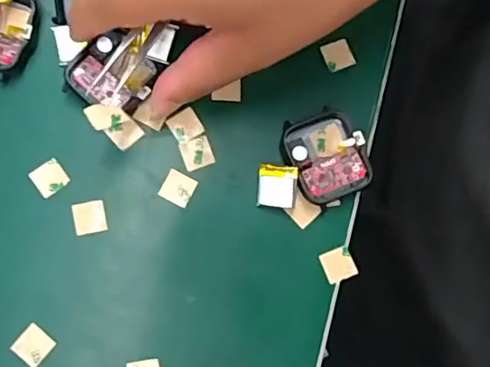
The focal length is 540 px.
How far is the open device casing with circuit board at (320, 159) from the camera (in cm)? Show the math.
Opposite edges: (317, 116), (341, 201)
Actual size: about 4.5 cm
Size in the image = sqrt((341 - 317)^2 + (201 - 116)^2) = 88 px
Depth = focal length * actual size / size in the image = 540 * 4.5 / 88 = 27.6 cm
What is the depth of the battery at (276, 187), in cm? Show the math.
Opposite edges: (277, 165), (277, 208)
Actual size: about 2.2 cm
Size in the image = 208 - 165 = 43 px
Depth = focal length * actual size / size in the image = 540 * 2.2 / 43 = 27.6 cm
